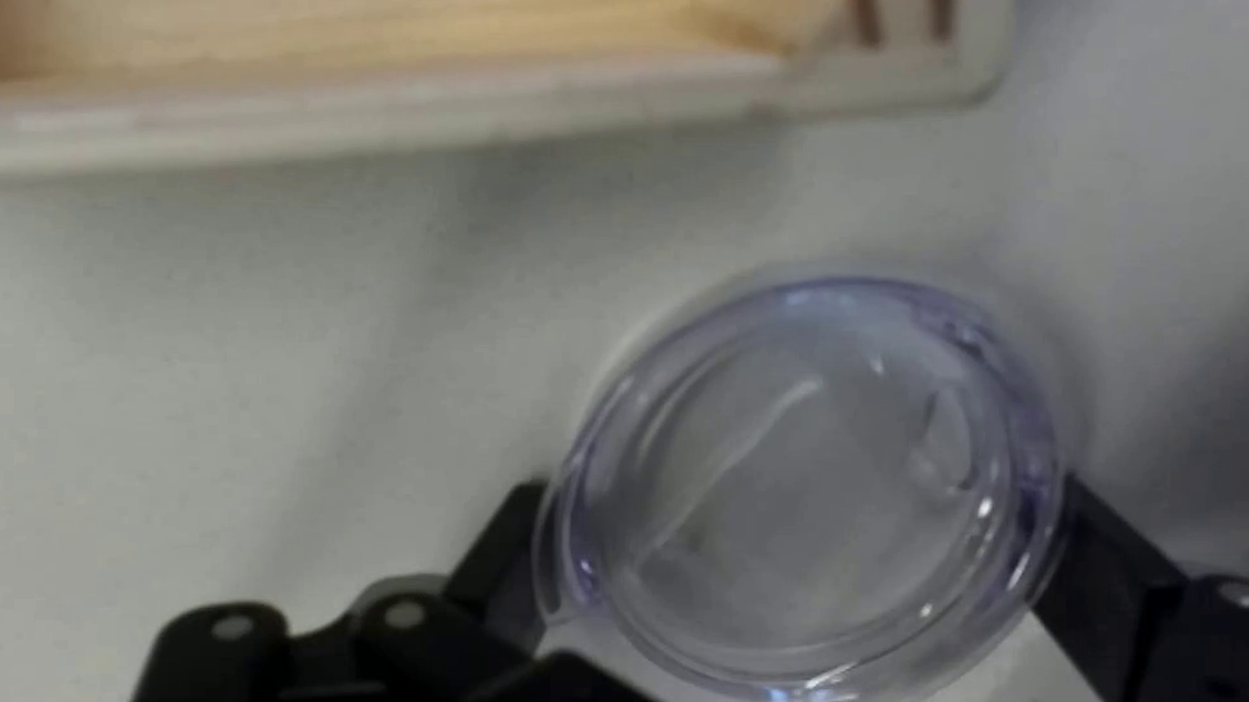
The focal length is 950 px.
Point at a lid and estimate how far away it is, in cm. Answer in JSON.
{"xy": [806, 505], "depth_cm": 15.9}
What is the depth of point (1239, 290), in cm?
14.8
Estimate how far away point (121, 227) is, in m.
0.133
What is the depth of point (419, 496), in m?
0.153
